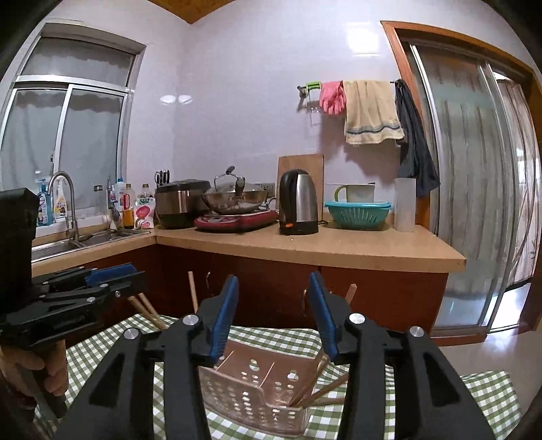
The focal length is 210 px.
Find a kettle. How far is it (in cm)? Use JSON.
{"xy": [298, 210], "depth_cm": 71.1}
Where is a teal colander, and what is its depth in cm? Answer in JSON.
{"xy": [351, 216], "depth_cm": 75.9}
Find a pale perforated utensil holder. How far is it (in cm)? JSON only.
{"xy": [251, 385], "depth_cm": 17.4}
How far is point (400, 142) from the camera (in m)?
0.77
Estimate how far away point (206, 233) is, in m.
0.83
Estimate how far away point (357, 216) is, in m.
0.74
